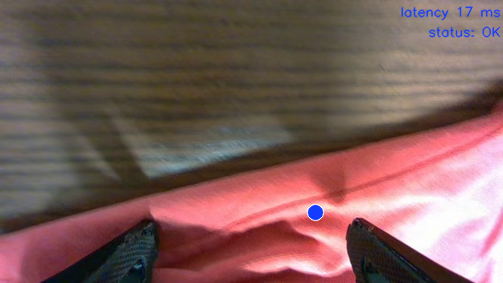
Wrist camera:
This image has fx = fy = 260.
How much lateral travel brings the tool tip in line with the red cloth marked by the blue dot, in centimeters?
right by 2.8
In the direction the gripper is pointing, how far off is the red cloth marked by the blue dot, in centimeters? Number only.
1.7
